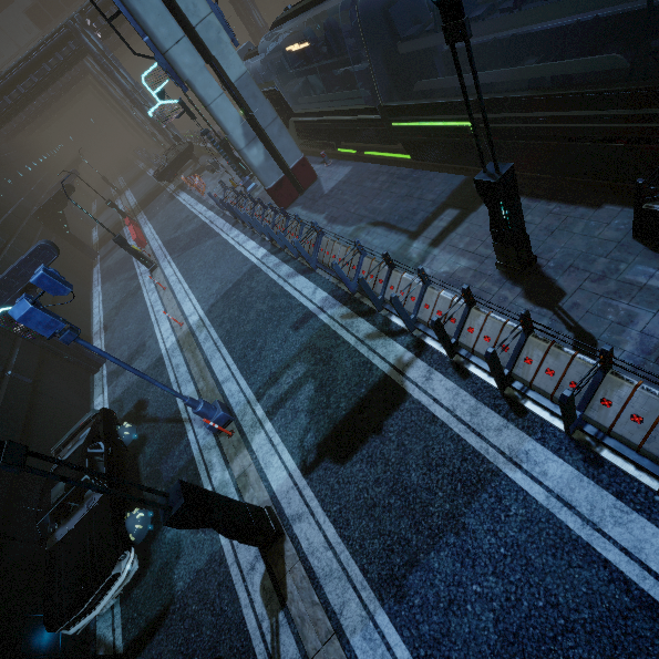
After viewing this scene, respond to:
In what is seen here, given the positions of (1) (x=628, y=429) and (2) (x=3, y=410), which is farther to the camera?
(2) (x=3, y=410)

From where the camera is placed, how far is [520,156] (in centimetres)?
880

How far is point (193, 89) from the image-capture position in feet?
40.0

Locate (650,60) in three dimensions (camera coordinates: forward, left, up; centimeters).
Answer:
(704, -661, 554)

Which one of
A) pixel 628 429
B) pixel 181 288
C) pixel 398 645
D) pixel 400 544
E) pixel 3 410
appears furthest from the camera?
pixel 181 288

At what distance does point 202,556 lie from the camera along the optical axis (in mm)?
7762

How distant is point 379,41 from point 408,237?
18.7ft

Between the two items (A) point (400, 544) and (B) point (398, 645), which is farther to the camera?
(A) point (400, 544)

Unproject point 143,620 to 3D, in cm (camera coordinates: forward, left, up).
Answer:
(763, 388, -608)

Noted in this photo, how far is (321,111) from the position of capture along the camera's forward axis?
14024 millimetres

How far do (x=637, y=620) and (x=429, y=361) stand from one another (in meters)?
4.56

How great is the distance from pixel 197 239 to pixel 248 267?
22.4ft

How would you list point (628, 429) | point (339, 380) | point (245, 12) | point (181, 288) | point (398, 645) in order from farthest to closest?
point (245, 12)
point (181, 288)
point (339, 380)
point (398, 645)
point (628, 429)

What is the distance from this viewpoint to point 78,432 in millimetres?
10410

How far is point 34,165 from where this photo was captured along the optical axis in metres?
42.5

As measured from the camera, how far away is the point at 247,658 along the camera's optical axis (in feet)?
20.2

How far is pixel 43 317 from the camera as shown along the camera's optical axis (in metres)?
6.56

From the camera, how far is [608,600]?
4.34 metres

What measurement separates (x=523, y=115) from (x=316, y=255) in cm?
646

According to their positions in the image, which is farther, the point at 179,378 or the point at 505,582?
the point at 179,378

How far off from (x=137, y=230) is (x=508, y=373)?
2721 centimetres

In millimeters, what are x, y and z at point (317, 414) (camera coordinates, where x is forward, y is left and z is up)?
(8284, 270, -1964)

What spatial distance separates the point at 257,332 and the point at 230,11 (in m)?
76.2
